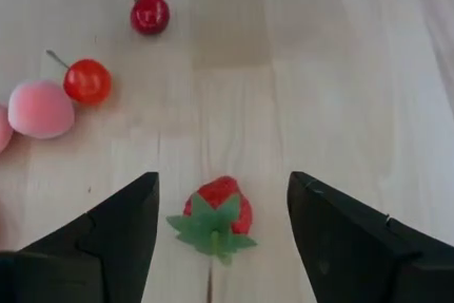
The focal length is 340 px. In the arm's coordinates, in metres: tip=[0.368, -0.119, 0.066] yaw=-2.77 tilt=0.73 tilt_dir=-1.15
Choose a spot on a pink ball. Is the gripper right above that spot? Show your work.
Pink ball: pixel (40, 103)
Spot straight below the gripper: (212, 209)
Error right in the picture ≈ -0.086 m
Error up in the picture ≈ 0.053 m
Picture right, in the arm's axes = (cos(yaw), sin(yaw)) = (cos(-2.77), sin(-2.77)) = (-0.932, -0.363)
Picture up, in the arm's axes = (-sin(yaw), cos(yaw)) = (0.363, -0.932)
Move = error right * picture right + error up * picture up = -0.086 * (-0.932, -0.363) + 0.053 * (0.363, -0.932) = (0.099, -0.018) m
Target = tip + move = (0.368, -0.119) + (0.099, -0.018) = (0.467, -0.137) m
Length of the move = sqrt(0.099^2 + (-0.018)^2) = 0.101 m
Lined up (within 0.02 m)? 0.101 >= 0.02, so no
